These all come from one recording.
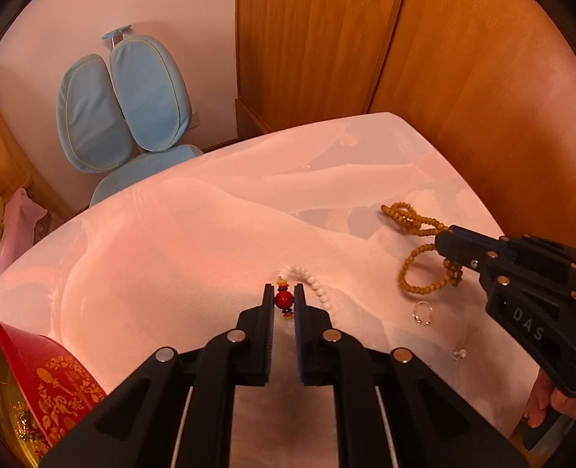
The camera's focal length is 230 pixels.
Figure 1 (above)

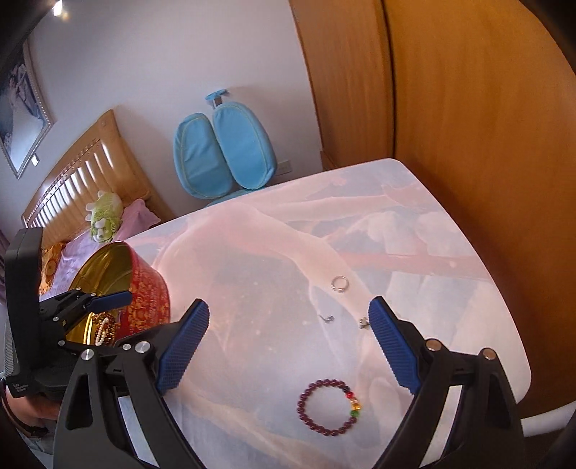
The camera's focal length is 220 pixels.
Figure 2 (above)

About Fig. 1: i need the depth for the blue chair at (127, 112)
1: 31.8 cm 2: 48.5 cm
2
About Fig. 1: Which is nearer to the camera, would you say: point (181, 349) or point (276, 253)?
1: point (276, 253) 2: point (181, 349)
2
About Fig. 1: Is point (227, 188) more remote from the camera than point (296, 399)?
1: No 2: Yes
2
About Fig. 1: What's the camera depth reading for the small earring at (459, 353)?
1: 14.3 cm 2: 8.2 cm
1
